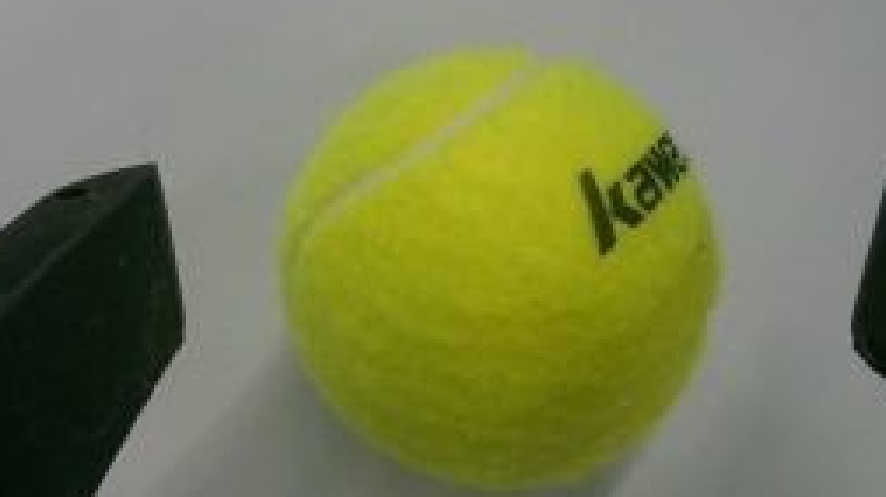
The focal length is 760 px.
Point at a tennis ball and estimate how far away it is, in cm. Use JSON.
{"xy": [502, 267], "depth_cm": 8.8}
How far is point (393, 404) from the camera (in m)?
0.096
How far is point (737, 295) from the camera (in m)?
0.159
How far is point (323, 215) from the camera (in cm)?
9.7
